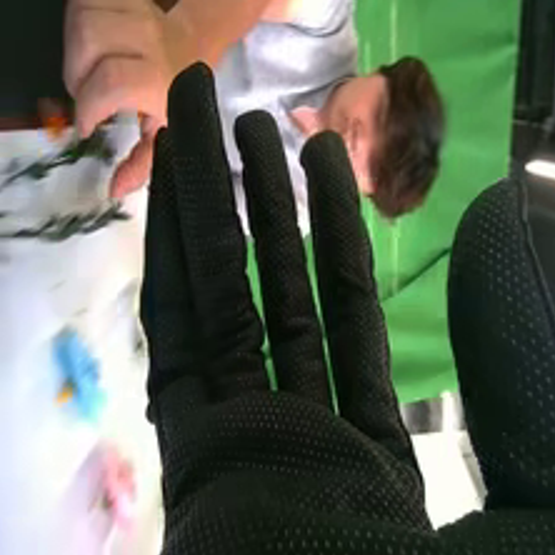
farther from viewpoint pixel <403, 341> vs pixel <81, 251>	pixel <403, 341>
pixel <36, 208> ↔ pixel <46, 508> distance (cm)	11.7
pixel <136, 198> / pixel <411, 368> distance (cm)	136.9
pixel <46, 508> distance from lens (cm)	19.5
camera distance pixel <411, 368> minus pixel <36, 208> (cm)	117.3
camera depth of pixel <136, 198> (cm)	30.2
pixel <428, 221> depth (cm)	123.4
